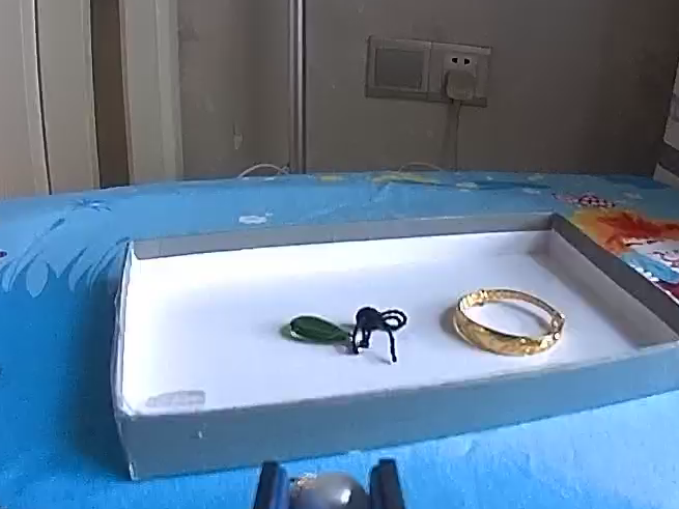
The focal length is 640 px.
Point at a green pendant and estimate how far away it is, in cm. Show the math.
Location: (306, 329)
Edge pixels: (287, 324), (349, 336)
Apparent size = √((349 - 287)² + (336 - 324)²) = 63 px
Physical size ≈ 3.3 cm
Distance from the camera = focal length · physical size / apparent size = 640 · 3.3 / 63 = 33.5 cm
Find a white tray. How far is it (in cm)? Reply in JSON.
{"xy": [214, 389], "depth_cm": 29.8}
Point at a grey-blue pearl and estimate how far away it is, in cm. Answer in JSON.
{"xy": [329, 502], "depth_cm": 11.9}
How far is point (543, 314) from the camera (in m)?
0.366
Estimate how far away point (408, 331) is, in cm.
34.7
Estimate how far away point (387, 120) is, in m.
0.892
